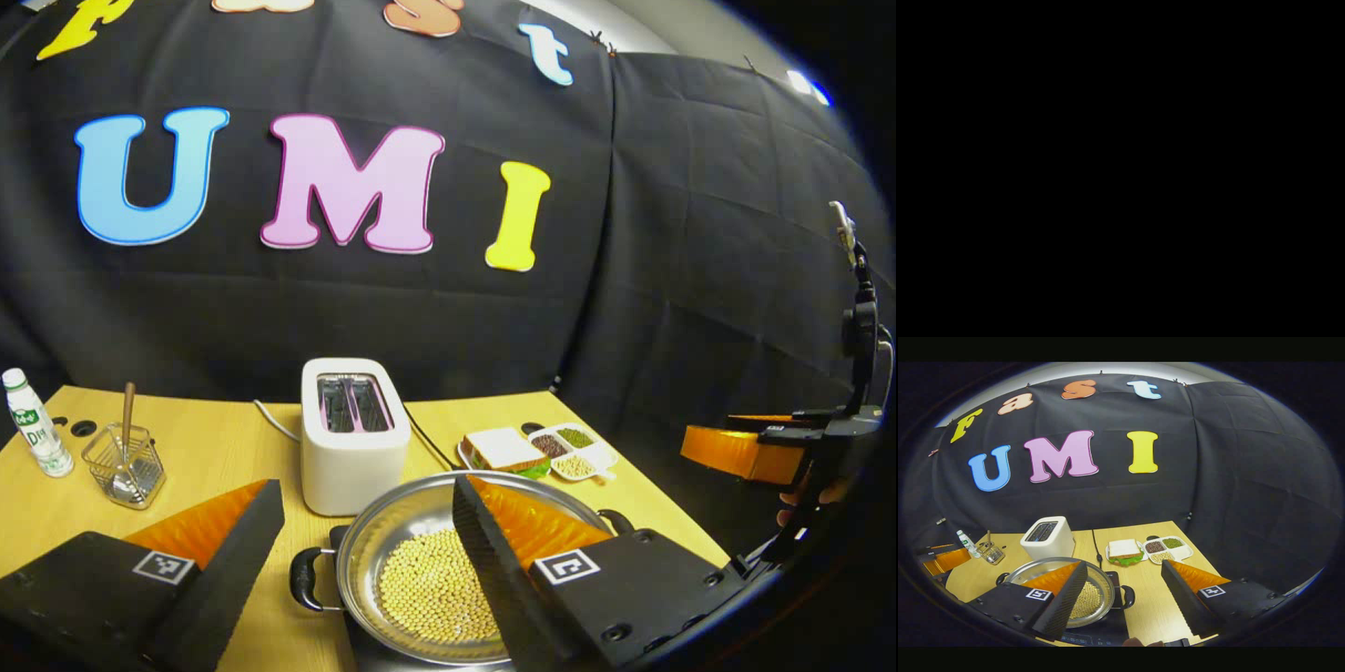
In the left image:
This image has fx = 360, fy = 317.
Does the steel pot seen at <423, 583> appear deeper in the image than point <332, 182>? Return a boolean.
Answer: False
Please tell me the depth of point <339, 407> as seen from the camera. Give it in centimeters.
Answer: 42.0 centimeters.
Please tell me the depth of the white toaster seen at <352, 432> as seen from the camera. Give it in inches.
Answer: 14.6 inches.
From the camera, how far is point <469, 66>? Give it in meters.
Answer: 0.605 meters.
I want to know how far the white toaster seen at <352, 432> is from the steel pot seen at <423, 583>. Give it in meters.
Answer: 0.205 meters.
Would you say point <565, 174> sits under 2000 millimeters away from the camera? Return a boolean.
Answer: True
